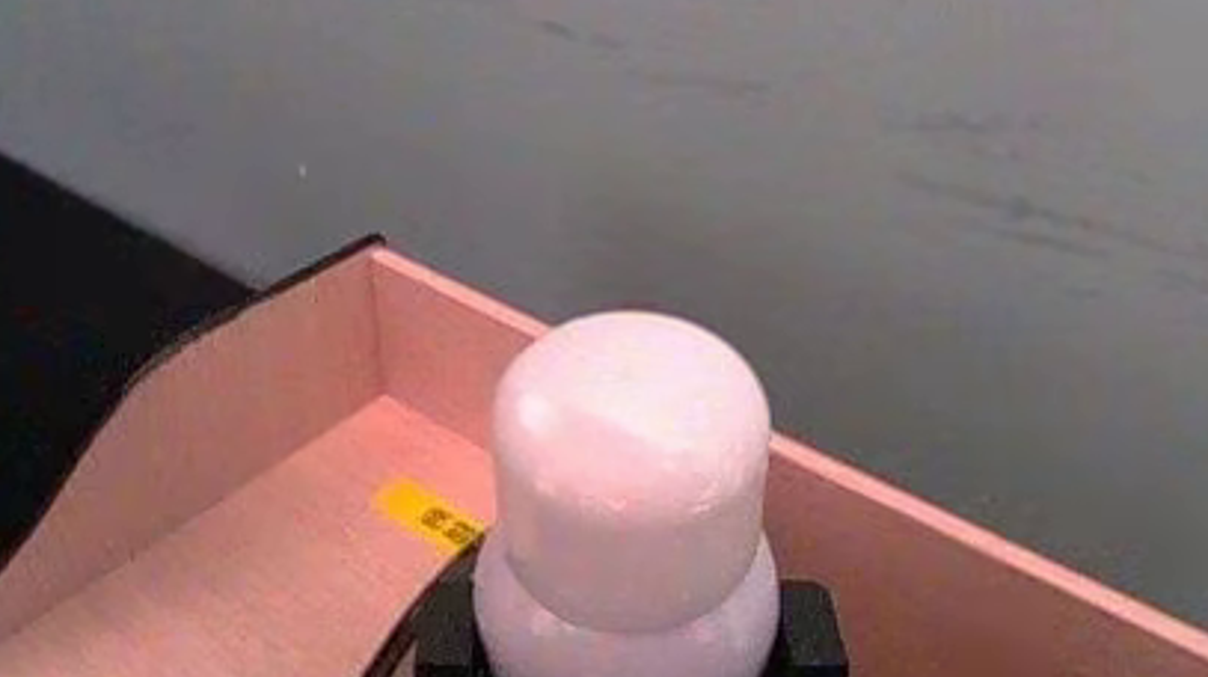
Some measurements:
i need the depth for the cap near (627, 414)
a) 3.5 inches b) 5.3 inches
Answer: b
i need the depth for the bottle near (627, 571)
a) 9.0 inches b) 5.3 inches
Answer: b
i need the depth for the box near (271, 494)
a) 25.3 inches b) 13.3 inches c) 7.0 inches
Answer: b
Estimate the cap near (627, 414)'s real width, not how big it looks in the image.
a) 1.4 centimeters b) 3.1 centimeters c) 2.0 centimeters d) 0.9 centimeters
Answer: b
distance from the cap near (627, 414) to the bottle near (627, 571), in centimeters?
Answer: 1.8 centimeters.
